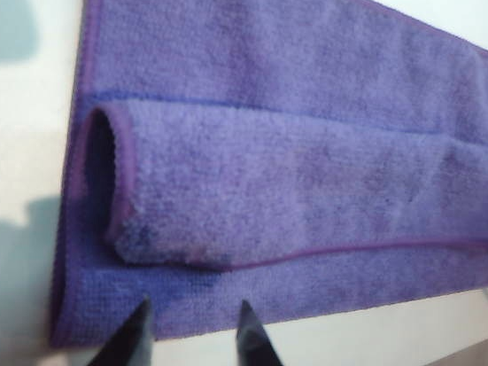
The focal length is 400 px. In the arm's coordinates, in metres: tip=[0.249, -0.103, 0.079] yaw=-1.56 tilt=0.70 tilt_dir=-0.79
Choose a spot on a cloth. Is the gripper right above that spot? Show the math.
Cloth: pixel (290, 148)
Where the gripper would land: (137, 263)
Error right in the image ~ 0.055 m
Error up in the image ~ 0.038 m
Image right, in the arm's axes = (cos(yaw), sin(yaw)) = (cos(-1.56), sin(-1.56)) = (0.011, -1.000)
Image up, in the arm's axes = (-sin(yaw), cos(yaw)) = (1.000, 0.011)
Move = error right * image right + error up * image up = 0.055 * (0.011, -1.000) + 0.038 * (1.000, 0.011) = (0.039, -0.055) m
Target = tip + move = (0.249, -0.103) + (0.039, -0.055) = (0.288, -0.158) m
Length of the move = sqrt(0.039**2 + (-0.055)**2) = 0.067 m
Lined up (within 0.02 m)? 0.067 >= 0.02, so no
